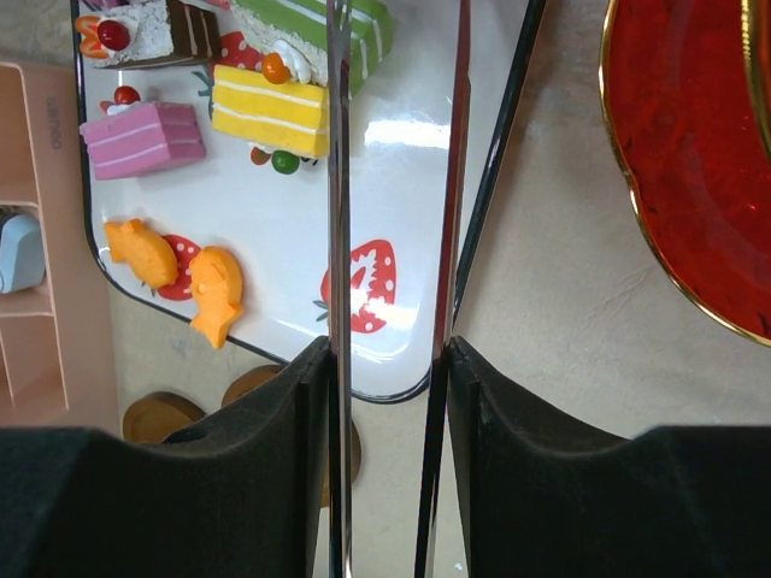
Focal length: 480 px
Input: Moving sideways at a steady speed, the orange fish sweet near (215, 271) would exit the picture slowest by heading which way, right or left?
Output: right
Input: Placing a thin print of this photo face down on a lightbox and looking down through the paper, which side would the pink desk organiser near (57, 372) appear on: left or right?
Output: right
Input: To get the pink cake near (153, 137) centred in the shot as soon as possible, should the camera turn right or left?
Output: left
